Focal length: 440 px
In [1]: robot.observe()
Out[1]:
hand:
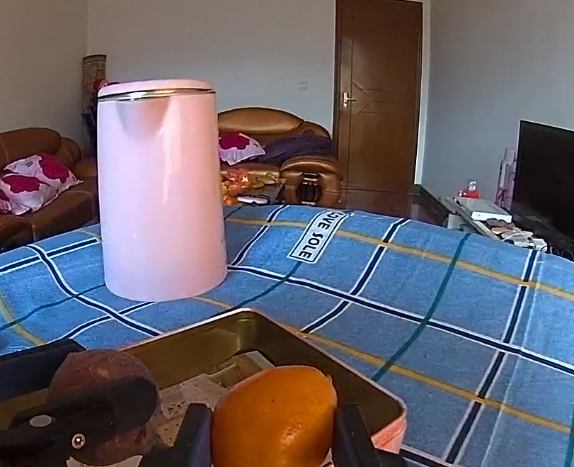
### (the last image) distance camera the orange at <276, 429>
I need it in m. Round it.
approximately 0.1 meters

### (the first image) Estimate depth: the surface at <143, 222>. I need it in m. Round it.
approximately 0.4 meters

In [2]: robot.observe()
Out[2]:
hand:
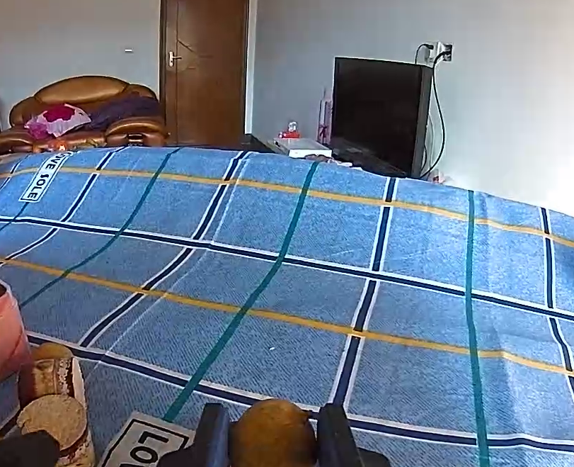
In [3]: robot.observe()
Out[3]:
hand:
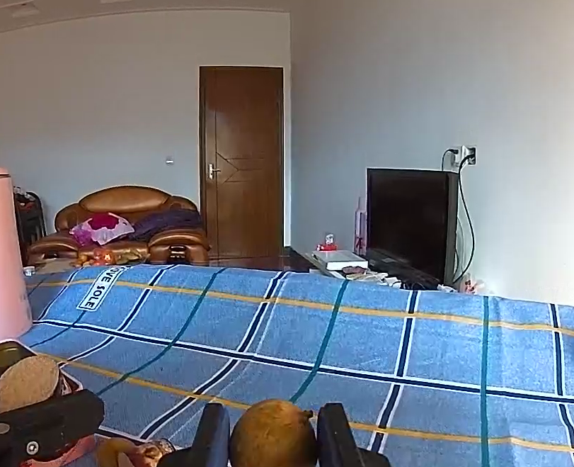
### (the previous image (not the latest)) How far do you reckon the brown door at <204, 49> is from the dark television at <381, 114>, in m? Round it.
approximately 3.0 meters

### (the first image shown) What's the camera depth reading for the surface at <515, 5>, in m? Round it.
approximately 2.1 meters

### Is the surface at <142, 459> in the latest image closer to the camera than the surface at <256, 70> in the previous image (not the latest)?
yes

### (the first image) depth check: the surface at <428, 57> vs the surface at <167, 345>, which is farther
the surface at <428, 57>

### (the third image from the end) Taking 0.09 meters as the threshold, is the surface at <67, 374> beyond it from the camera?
yes

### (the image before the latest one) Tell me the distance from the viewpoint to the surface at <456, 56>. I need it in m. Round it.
approximately 1.5 meters

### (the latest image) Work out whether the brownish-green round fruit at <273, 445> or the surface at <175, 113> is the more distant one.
the surface at <175, 113>

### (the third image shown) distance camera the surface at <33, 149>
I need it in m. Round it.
approximately 3.9 meters

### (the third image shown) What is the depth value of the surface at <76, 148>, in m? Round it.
approximately 4.0 meters

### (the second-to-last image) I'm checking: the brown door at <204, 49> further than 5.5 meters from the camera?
no

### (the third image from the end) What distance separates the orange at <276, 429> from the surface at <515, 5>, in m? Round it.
approximately 2.9 meters

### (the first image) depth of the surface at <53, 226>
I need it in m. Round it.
approximately 2.1 meters

